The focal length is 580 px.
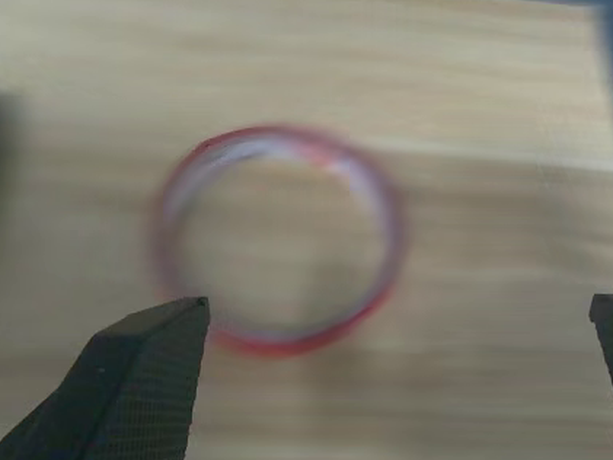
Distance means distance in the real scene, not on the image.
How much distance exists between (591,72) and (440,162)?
105 mm

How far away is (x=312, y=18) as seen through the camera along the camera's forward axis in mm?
271

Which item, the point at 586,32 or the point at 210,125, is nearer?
the point at 210,125

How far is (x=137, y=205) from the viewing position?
0.216m

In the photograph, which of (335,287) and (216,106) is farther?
(216,106)

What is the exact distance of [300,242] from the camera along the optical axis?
216 mm

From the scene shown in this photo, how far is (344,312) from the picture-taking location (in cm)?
20.5

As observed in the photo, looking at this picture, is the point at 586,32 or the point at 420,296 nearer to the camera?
the point at 420,296

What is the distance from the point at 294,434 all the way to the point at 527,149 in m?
0.156

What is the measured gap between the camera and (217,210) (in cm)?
21.9

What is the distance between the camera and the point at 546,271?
0.720 ft

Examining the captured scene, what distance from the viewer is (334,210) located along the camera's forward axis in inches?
8.82

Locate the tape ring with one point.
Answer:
(386, 223)

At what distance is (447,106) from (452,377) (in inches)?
4.78

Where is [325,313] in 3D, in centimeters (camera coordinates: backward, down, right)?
(-20.4, 3.0, 0.7)

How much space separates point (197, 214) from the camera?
217 mm

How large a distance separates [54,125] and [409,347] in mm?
159

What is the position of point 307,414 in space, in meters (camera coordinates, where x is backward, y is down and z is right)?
(-0.187, 0.061, 0.001)
